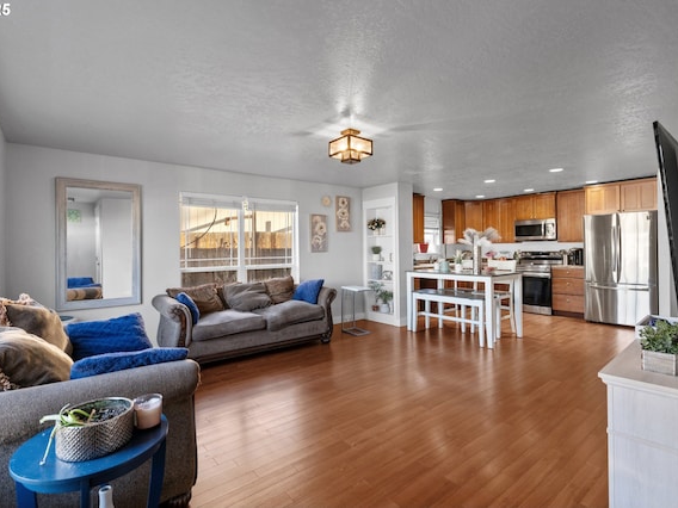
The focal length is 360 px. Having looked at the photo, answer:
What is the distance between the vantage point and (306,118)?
299 cm

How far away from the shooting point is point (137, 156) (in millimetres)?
4186

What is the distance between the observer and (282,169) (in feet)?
16.2

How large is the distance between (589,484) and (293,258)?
4529mm

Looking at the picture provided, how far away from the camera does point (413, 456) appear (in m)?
2.19

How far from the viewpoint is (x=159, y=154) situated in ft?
13.4

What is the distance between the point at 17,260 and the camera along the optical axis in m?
3.64

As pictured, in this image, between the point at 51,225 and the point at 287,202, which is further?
the point at 287,202

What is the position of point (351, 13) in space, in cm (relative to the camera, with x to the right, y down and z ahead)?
(6, -110, 165)

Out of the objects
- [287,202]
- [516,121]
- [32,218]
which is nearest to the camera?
[516,121]

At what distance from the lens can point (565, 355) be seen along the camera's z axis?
13.8 ft

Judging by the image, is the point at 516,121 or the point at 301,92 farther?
the point at 516,121

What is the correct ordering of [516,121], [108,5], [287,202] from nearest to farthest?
[108,5]
[516,121]
[287,202]

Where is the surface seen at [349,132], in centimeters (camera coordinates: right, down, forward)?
(8, -103, 306)

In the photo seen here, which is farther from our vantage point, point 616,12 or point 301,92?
point 301,92

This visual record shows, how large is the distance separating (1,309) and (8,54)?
56.2 inches

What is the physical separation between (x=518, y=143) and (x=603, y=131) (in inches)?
28.1

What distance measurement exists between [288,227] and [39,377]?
4269 mm

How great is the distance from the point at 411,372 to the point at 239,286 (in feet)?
8.43

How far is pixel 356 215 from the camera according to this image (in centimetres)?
648

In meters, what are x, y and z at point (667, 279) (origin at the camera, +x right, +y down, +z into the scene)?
(3.70, 0.29, 4.07)

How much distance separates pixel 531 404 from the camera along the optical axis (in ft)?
9.51

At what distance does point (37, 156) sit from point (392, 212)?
15.3ft
